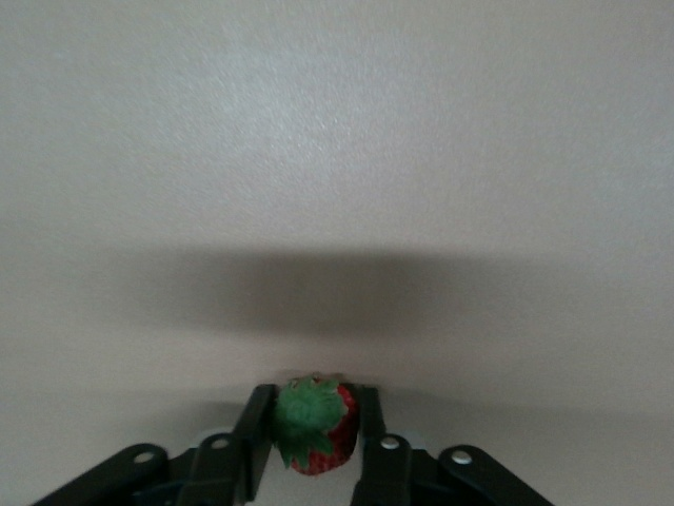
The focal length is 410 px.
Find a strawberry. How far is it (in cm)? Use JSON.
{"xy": [313, 438], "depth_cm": 13.4}
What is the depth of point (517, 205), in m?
0.146
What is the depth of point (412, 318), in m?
0.150
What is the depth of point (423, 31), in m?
0.136
